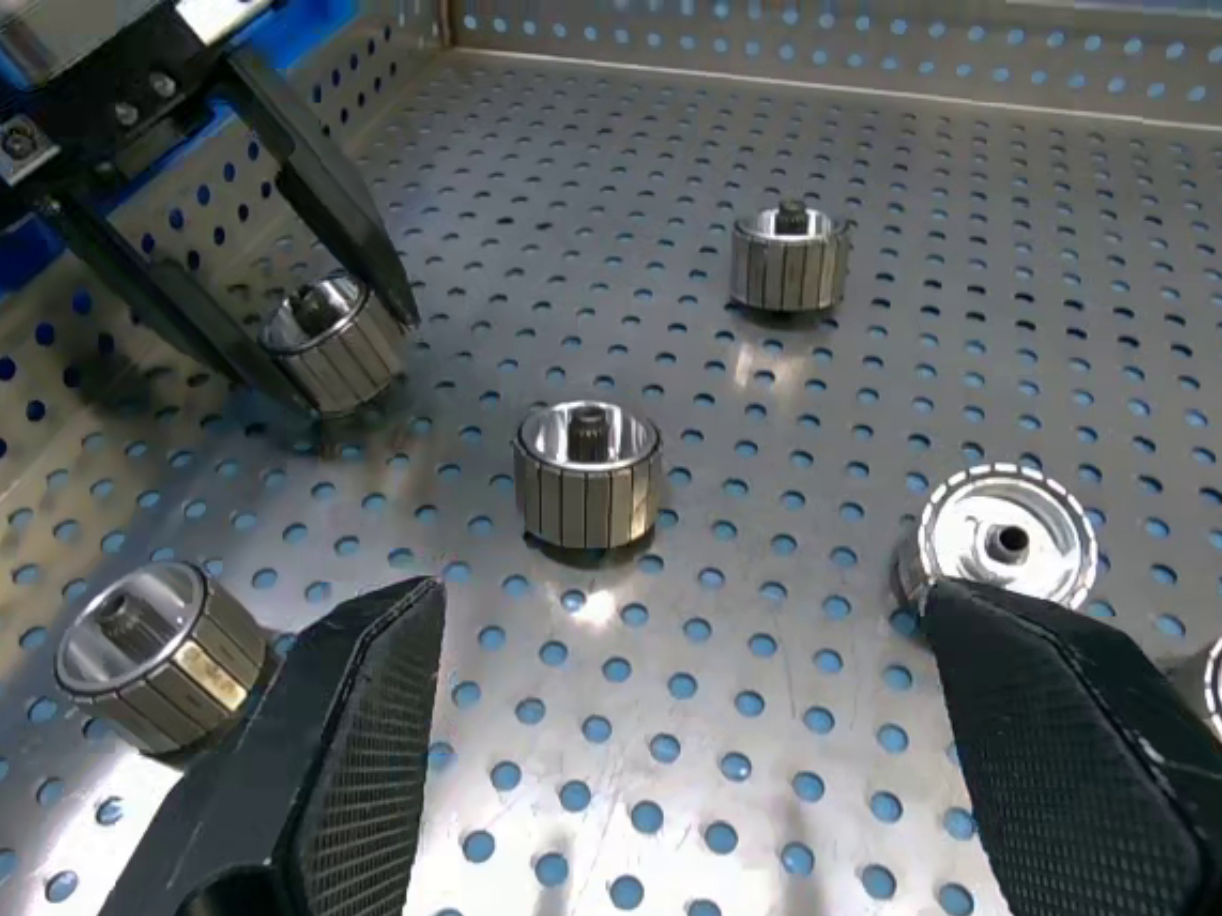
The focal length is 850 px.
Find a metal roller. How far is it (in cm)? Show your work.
Location: (587, 459)
Edge pixels: (587, 401), (587, 548)
Size in the image = 548 - 401 = 147 px
Real size ≈ 3.7 cm
Distance from the camera = focal length × real size / size in the image = 850 × 3.7 / 147 = 21.4 cm
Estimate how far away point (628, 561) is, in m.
0.22
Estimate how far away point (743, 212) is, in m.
0.32
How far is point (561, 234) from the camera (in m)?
0.31
